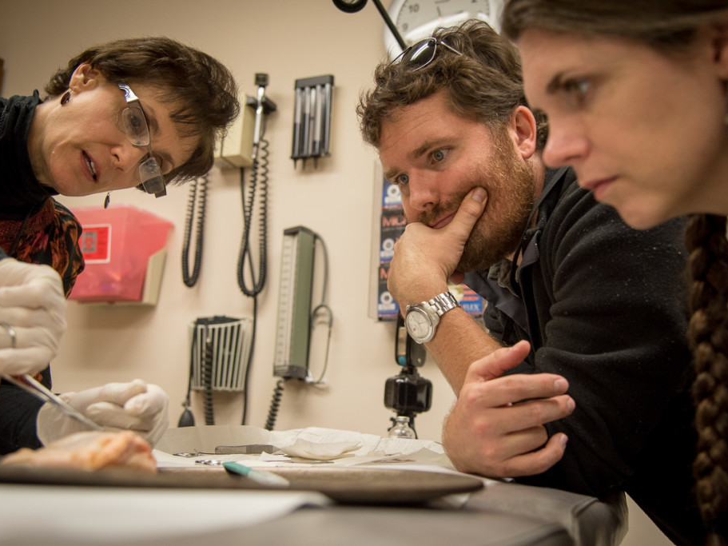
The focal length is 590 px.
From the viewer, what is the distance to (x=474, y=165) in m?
1.35

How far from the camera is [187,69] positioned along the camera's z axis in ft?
4.30

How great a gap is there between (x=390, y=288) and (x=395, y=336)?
75cm

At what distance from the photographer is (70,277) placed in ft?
4.87

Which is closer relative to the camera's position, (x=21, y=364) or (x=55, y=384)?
(x=21, y=364)

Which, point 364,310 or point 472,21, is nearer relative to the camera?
point 472,21

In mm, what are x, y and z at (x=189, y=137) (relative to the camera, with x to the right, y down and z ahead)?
(-398, -309, 1356)

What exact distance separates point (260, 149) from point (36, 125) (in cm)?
138

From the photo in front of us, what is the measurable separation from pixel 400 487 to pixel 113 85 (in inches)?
42.4

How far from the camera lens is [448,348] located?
1.11 m

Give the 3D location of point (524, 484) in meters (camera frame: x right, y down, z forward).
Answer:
(0.24, 0.31, 0.88)

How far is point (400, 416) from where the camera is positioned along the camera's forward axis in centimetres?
175

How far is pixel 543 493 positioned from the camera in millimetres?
711

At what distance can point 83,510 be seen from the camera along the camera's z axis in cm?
39

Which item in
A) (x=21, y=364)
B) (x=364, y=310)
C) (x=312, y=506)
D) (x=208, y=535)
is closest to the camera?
(x=208, y=535)

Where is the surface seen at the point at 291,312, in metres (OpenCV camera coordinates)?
(-0.28, 0.15, 2.30)

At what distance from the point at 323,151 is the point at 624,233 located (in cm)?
171

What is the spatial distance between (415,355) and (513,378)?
1.01 meters

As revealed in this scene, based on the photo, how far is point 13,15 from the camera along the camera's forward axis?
10.2 ft

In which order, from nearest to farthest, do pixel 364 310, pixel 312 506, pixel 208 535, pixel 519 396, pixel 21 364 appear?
pixel 208 535 < pixel 312 506 < pixel 21 364 < pixel 519 396 < pixel 364 310

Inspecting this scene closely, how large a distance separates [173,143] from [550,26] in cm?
92

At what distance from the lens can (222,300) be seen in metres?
2.50

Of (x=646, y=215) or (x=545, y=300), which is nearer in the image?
(x=646, y=215)
